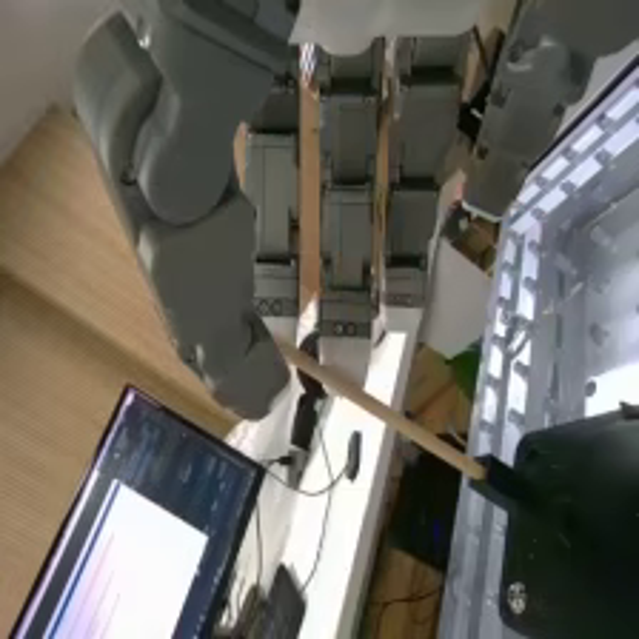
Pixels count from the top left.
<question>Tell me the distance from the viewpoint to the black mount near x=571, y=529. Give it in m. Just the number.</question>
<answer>0.16</answer>
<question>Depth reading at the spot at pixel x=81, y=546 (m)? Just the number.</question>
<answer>0.73</answer>
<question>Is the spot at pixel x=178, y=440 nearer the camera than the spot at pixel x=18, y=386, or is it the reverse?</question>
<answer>spot at pixel x=178, y=440</answer>
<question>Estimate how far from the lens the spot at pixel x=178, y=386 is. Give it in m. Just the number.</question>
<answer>2.44</answer>
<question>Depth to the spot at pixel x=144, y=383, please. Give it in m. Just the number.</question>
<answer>2.41</answer>
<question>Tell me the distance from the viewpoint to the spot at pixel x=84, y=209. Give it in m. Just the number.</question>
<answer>2.47</answer>
